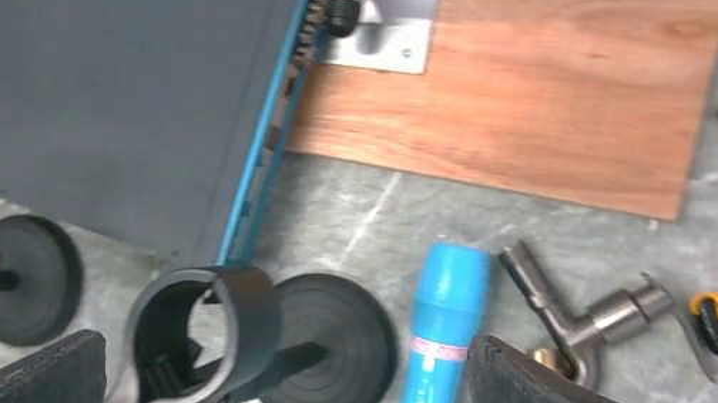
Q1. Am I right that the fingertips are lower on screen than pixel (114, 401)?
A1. No.

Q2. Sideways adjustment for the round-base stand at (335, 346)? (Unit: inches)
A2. Right 0.9in.

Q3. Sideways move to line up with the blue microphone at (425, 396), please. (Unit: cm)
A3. Right 7.9cm.

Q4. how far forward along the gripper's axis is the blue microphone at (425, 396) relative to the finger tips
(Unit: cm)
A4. 10.5cm.

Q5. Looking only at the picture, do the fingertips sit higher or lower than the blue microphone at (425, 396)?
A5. Higher.

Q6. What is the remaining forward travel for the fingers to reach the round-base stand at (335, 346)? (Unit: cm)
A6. 14.8cm.

